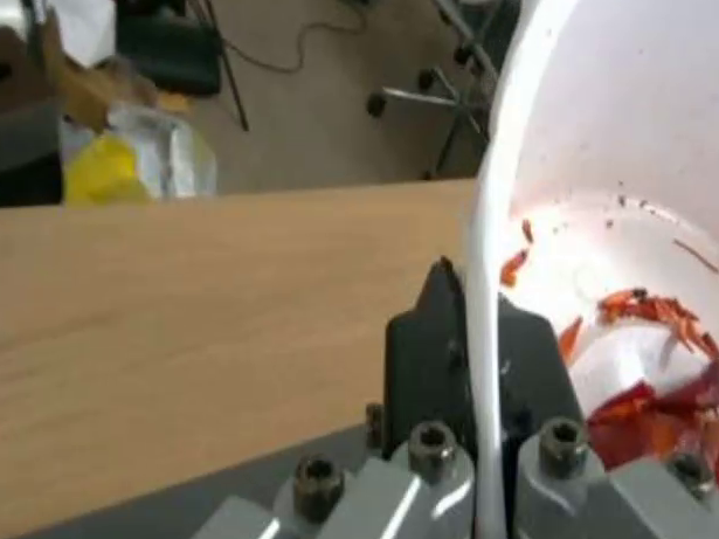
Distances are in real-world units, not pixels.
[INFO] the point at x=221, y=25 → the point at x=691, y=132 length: 229.9 centimeters
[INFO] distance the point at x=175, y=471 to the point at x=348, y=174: 166.6 centimeters
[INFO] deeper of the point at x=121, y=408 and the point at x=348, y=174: the point at x=348, y=174
